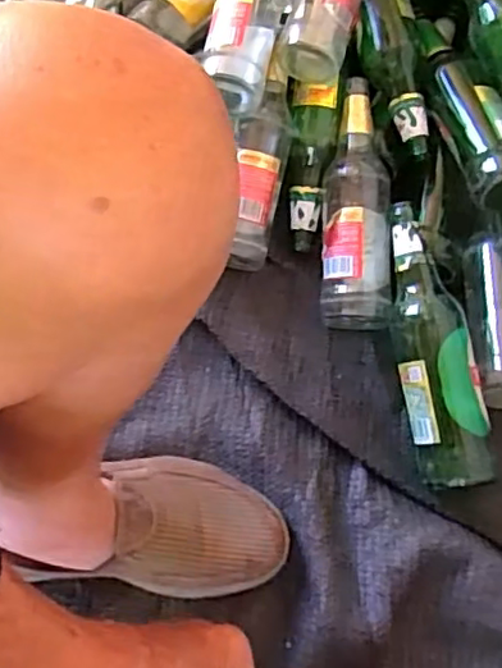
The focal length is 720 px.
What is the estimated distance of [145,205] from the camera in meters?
0.225

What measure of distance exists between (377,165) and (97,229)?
0.552m

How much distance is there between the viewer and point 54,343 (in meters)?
0.263

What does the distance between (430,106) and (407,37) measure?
0.077 meters

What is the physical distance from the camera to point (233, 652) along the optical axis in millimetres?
396

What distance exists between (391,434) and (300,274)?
0.593 ft

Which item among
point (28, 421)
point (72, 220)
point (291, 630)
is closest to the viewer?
point (72, 220)

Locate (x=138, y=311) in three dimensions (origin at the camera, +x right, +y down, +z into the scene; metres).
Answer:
(-0.042, -0.010, 0.272)

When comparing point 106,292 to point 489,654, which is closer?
point 106,292

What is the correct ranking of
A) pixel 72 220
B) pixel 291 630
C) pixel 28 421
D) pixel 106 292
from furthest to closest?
pixel 291 630 → pixel 28 421 → pixel 106 292 → pixel 72 220

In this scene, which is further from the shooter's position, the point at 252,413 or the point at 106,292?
the point at 252,413

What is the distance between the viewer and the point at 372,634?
622 mm

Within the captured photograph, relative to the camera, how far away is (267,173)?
0.710 metres

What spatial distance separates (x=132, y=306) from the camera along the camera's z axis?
10.34 inches

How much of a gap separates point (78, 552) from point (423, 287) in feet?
1.229

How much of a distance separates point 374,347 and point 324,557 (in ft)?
0.688

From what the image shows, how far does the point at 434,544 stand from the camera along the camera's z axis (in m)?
0.652

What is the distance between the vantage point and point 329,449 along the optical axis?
0.706 meters

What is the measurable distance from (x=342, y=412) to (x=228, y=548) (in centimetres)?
16.4

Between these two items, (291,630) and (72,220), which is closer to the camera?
(72,220)

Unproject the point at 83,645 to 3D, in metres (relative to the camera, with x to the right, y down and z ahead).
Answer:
(-0.074, 0.133, 0.343)

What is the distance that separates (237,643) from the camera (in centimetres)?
40.1

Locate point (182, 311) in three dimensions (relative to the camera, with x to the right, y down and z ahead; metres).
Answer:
(-0.029, -0.011, 0.302)
